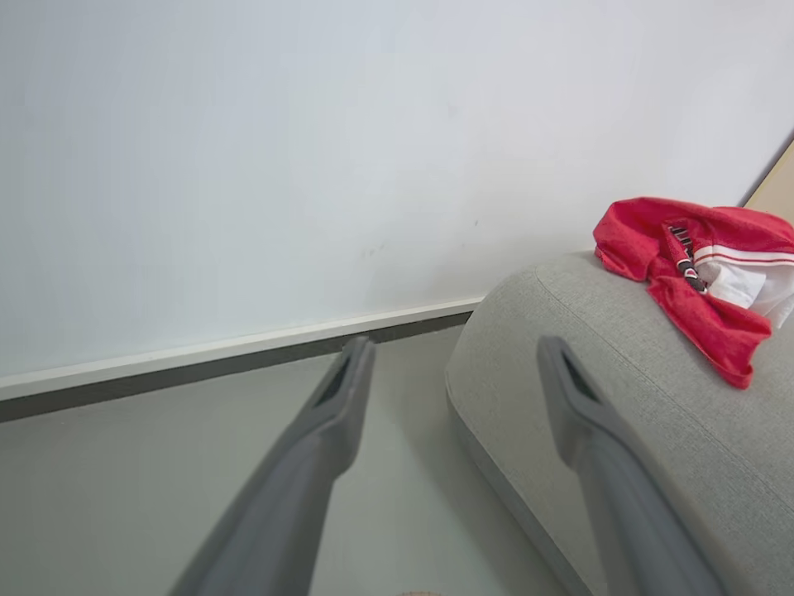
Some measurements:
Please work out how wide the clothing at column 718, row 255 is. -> Best guess: 20.1cm.
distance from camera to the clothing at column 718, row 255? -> The clothing at column 718, row 255 sits about 43.5cm away.
